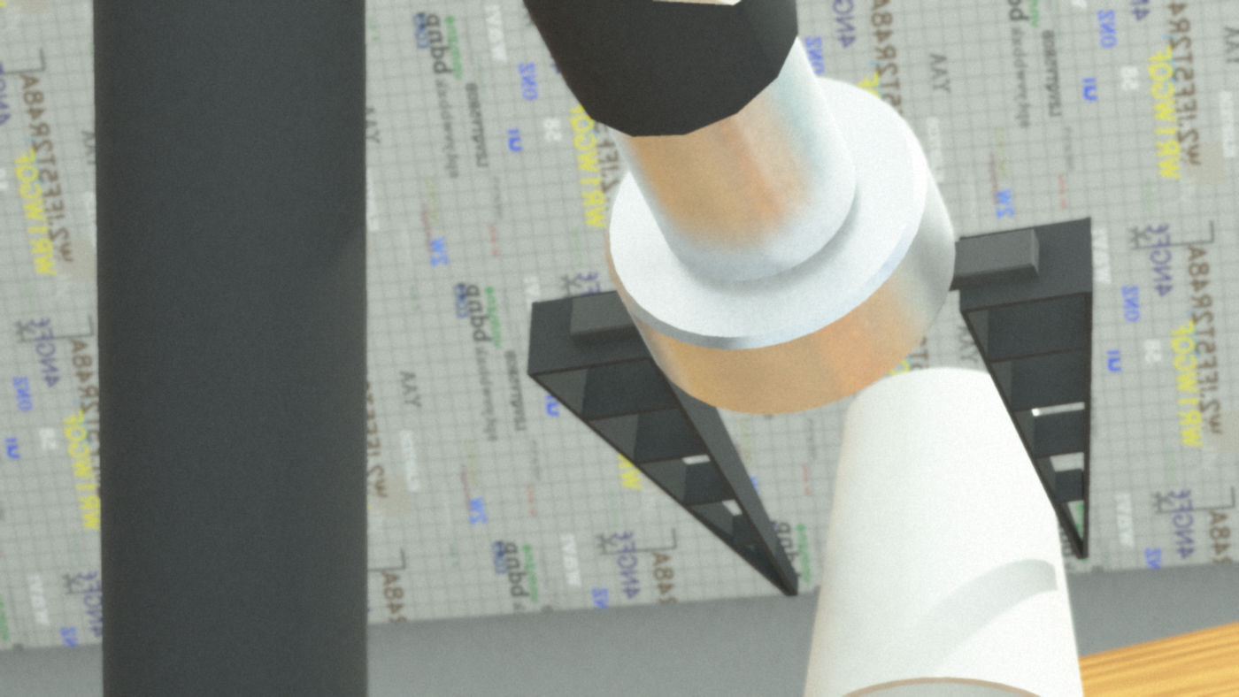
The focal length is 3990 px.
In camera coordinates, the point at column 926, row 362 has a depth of 3.70 m.
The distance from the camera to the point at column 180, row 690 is 0.77 m.
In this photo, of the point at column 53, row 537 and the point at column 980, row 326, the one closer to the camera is the point at column 980, row 326.
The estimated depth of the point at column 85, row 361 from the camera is 3.79 m.
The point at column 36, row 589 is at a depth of 3.88 m.
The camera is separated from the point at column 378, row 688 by 3.71 m.
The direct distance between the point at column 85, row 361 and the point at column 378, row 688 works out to 0.42 m.
